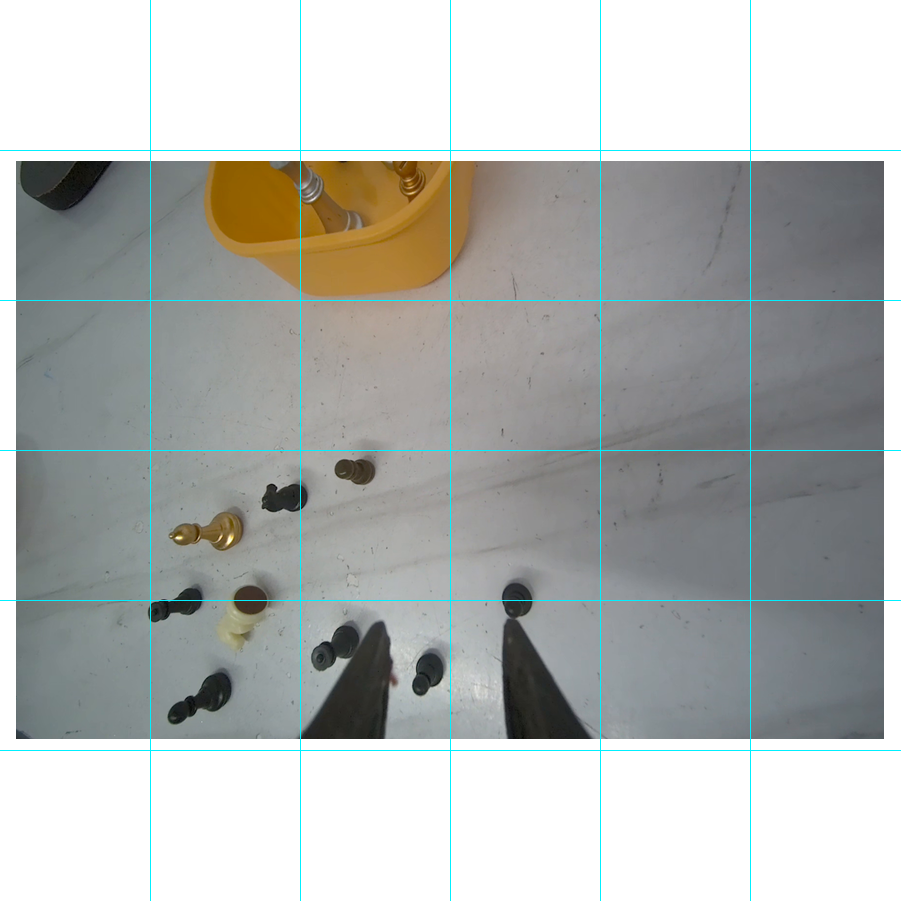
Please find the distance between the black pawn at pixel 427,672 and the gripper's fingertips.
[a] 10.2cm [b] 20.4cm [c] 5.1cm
[a]

